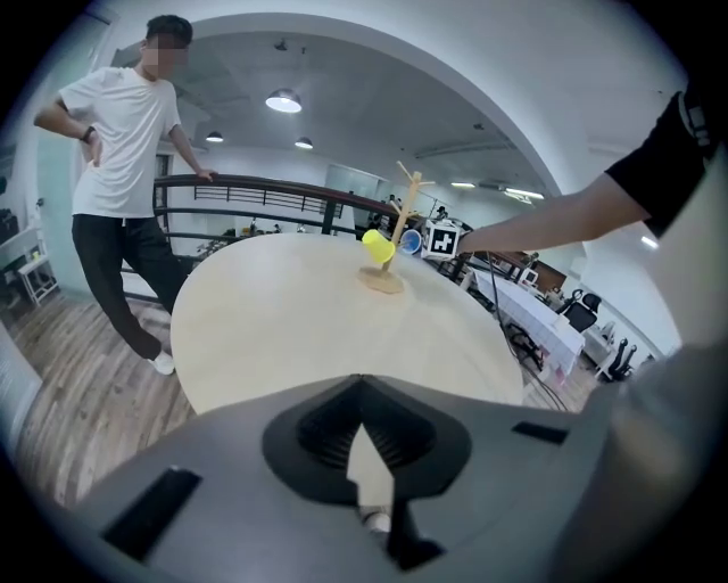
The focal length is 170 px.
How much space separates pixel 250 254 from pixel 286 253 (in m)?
0.12

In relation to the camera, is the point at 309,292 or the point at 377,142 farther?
the point at 377,142

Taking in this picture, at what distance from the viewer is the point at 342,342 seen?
11.44 inches

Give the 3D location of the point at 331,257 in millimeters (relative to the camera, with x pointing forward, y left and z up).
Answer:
(610, 111, 124)

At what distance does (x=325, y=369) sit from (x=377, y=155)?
6.07 meters

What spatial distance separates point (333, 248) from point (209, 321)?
0.55m

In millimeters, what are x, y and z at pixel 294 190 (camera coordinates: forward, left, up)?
(907, 411, 611)

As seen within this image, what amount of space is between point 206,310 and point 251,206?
5738mm

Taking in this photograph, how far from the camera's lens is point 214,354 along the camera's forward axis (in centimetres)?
19.1

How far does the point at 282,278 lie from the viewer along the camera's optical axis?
0.41m

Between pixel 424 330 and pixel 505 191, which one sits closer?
pixel 424 330

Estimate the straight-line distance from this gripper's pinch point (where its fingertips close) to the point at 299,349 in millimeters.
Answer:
181

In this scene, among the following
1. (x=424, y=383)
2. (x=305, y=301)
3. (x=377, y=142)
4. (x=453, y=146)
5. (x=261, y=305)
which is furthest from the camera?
(x=377, y=142)

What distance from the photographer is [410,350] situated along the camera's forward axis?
12.45 inches

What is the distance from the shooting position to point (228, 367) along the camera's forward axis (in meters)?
0.19

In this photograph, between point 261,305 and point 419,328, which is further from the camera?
point 419,328

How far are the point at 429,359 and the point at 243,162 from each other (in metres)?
5.98

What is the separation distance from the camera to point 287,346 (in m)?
0.25

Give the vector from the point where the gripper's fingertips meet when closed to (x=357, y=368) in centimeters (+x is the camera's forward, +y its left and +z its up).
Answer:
(14.2, 1.5, -6.4)

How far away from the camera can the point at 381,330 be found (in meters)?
0.34

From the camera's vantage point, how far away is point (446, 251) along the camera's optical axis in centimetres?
37.8

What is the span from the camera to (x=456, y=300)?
0.61 m

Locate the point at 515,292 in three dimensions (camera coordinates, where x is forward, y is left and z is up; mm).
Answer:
(1162, -1291, 0)

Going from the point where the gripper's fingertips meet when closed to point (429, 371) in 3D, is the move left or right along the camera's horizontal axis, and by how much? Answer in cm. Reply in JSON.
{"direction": "right", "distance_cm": 11.2}

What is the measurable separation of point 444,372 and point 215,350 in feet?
1.25

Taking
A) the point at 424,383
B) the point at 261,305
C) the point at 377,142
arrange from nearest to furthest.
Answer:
the point at 424,383 → the point at 261,305 → the point at 377,142

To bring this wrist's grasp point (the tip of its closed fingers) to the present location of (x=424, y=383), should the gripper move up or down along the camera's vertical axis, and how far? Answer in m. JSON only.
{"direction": "down", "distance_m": 0.098}
